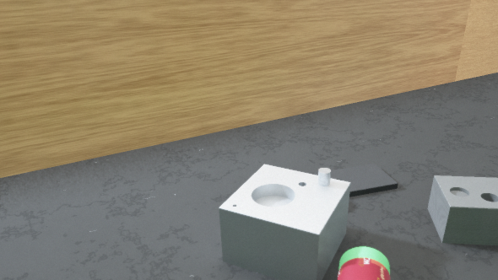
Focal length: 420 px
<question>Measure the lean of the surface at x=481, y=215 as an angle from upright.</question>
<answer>about 0 degrees</answer>
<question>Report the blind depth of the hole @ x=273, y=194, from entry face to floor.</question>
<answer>about 14 millimeters</answer>
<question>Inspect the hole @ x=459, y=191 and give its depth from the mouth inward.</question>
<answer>about 4 millimeters</answer>
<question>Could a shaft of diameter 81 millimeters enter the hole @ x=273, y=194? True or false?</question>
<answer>false</answer>
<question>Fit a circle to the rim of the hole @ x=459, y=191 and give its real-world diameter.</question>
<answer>about 20 millimeters</answer>
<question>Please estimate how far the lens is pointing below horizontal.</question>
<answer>about 24 degrees</answer>
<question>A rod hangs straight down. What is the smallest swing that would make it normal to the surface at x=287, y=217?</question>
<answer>about 0 degrees</answer>
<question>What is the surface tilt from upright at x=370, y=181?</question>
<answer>about 90 degrees</answer>
